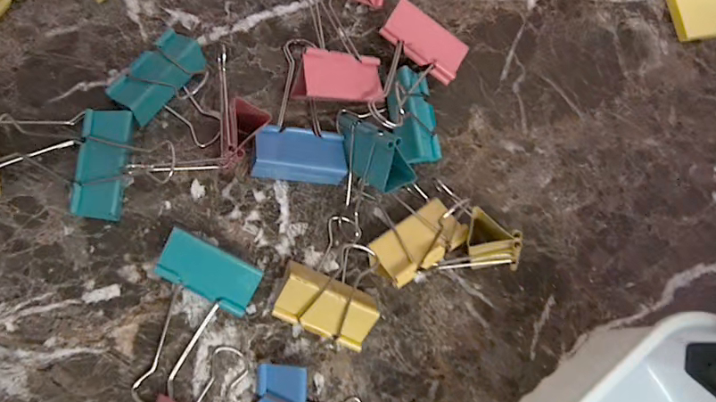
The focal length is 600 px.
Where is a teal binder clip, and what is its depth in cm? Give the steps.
Position in the image: (212, 273)
Endpoints: (163, 249), (254, 295)
Size in pixels = sqrt((254 - 163)^2 + (295 - 249)^2) = 102 px
Physical size ≈ 5.1 cm
Distance = focal length * physical size / size in pixels = 600 * 5.1 / 102 = 30.0 cm
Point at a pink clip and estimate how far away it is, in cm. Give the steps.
Position in the image: (415, 32)
Endpoints: (390, 14), (458, 67)
Size in pixels = sqrt((458 - 390)^2 + (67 - 14)^2) = 86 px
Physical size ≈ 5.0 cm
Distance = focal length * physical size / size in pixels = 600 * 5.0 / 86 = 34.9 cm
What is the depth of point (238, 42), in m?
0.353
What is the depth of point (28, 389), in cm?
28.4
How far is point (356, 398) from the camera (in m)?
0.314
